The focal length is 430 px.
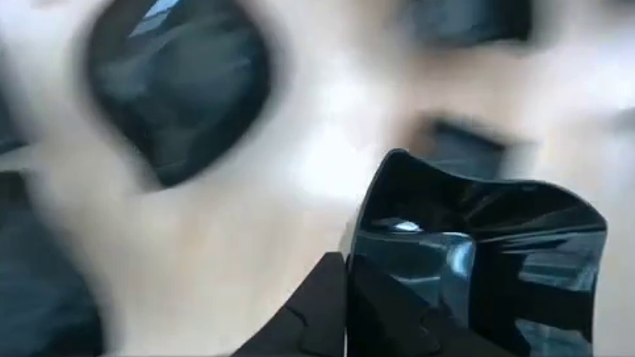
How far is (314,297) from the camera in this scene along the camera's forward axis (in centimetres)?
7.8

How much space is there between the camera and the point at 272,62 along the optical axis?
0.22 metres

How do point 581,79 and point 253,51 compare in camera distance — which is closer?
point 253,51

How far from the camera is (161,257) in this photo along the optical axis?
21.0 cm

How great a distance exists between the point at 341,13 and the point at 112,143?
0.14 m

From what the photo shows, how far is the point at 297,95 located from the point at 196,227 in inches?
3.52

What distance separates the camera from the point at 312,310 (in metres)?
0.07

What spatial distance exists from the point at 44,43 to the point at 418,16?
195mm

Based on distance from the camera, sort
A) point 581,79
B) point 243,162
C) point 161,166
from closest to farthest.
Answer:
point 161,166 → point 243,162 → point 581,79

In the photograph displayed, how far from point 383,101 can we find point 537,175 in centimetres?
11.5

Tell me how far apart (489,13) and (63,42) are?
0.22 metres

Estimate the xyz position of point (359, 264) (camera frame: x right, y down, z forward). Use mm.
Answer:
(10, 20, 97)

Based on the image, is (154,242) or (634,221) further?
(634,221)

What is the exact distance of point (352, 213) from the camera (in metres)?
0.24

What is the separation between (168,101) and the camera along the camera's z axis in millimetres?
209

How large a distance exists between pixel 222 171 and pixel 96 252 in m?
0.07

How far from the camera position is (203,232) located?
21.7 cm

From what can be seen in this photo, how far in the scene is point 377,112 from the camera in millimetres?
248

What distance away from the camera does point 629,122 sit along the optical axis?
0.983ft

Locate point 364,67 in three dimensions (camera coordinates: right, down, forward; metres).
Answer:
(0.027, -0.063, 0.247)

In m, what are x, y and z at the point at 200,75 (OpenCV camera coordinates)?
(-0.058, -0.051, 0.212)

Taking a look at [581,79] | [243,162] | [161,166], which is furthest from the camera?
[581,79]

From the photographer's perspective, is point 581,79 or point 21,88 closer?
point 21,88
